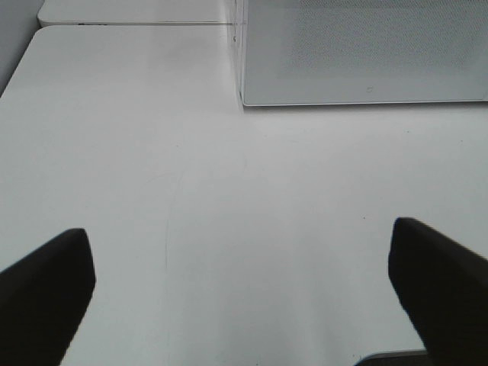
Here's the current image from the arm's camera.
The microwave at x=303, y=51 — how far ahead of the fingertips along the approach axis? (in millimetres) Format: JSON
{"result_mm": 387}

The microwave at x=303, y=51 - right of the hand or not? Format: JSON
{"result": true}

